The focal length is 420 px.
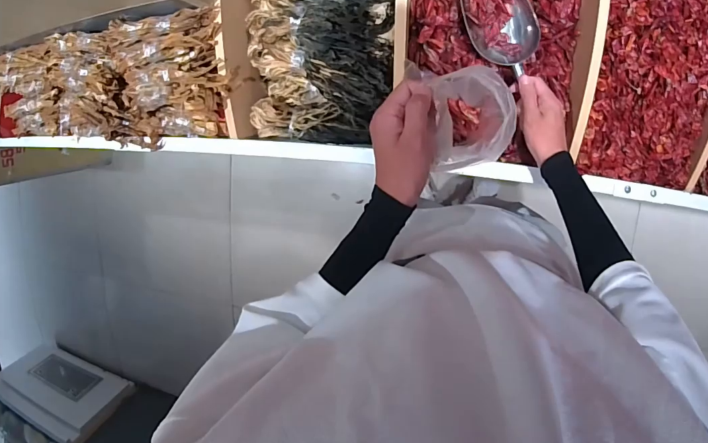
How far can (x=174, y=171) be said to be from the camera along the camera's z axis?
5.494ft

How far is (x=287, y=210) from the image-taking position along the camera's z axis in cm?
170.0

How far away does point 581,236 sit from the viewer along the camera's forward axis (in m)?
0.438

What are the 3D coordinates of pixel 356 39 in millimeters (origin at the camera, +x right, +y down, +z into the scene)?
(-1, -274, 584)

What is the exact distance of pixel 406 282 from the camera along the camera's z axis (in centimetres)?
37.5

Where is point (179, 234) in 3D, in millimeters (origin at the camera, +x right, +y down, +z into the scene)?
(-800, 56, 1777)

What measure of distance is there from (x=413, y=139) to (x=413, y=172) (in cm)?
3.0

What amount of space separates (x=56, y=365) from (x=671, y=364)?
10.329ft

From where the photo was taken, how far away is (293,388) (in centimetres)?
27.6

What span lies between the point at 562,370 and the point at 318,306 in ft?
0.787

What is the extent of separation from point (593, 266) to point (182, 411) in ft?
1.463

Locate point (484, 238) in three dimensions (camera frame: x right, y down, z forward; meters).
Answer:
(0.166, 0.021, 0.511)

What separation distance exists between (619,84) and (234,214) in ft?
4.917

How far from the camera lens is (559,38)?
51.2 cm

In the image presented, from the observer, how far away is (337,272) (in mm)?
423

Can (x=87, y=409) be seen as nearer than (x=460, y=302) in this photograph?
No

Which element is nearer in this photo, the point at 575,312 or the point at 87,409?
the point at 575,312

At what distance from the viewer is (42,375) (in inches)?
81.37

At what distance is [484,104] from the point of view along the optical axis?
1.669 ft

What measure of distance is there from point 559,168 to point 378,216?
249mm
